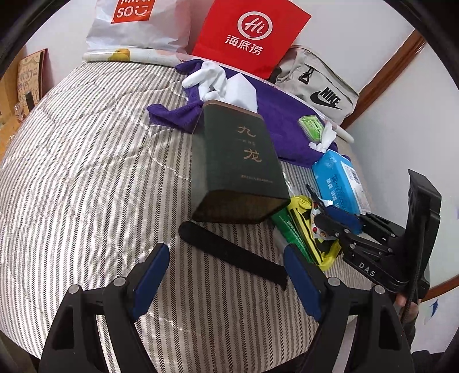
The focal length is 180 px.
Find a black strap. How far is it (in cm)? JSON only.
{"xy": [192, 233], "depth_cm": 16.1}
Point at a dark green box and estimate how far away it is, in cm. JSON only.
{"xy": [238, 183], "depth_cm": 13.1}
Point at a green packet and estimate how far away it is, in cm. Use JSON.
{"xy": [309, 123], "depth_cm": 34.8}
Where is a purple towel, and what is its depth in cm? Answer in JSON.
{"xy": [281, 112], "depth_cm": 36.8}
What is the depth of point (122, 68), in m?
0.238
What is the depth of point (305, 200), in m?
0.211
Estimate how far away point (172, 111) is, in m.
0.183
